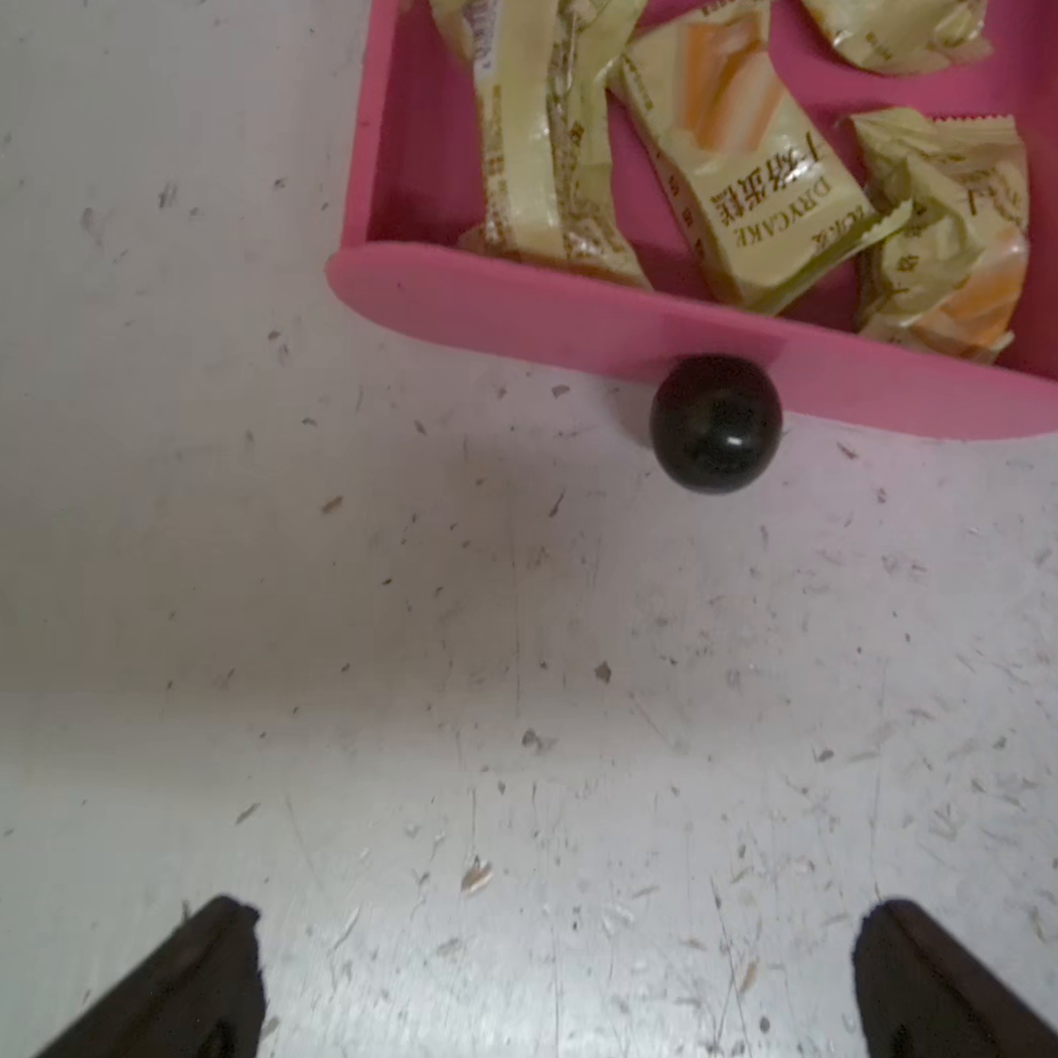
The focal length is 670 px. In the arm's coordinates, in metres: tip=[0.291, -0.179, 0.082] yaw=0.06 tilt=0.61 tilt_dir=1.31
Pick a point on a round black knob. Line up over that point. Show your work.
Round black knob: at (718, 405)
Spot straight below the gripper: (503, 803)
Offset right in the picture ≈ 0.043 m
Offset up in the picture ≈ 0.086 m
Picture right, in the arm's axes = (cos(yaw), sin(yaw)) = (cos(0.06), sin(0.06)) = (0.998, 0.060)
Picture up, in the arm's axes = (-sin(yaw), cos(yaw)) = (-0.060, 0.998)
Move = offset right × picture right + offset up × picture up = 0.043 × (0.998, 0.060) + 0.086 × (-0.060, 0.998) = (0.038, 0.088) m
New position = tip + move = (0.291, -0.179) + (0.038, 0.088) = (0.329, -0.091) m
Distance to move = √(0.038² + 0.088²) = 0.096 m
Already lined up (within 0.02 m)? 0.096 ≥ 0.02, so no
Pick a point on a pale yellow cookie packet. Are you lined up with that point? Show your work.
Pale yellow cookie packet: at (899, 6)
Spot straight below the gripper: (503, 803)
Offset right in the picture ≈ 0.092 m
Offset up in the picture ≈ 0.182 m
Picture right, in the arm's axes = (cos(yaw), sin(yaw)) = (cos(0.06), sin(0.06)) = (0.998, 0.060)
Picture up, in the arm's axes = (-sin(yaw), cos(yaw)) = (-0.060, 0.998)
Move = offset right × picture right + offset up × picture up = 0.092 × (0.998, 0.060) + 0.182 × (-0.060, 0.998) = (0.081, 0.187) m
New position = tip + move = (0.291, -0.179) + (0.081, 0.187) = (0.372, 0.008) m
Distance to move = √(0.081² + 0.187²) = 0.204 m
Lined up (within 0.02 m)? 0.204 ≥ 0.02, so no
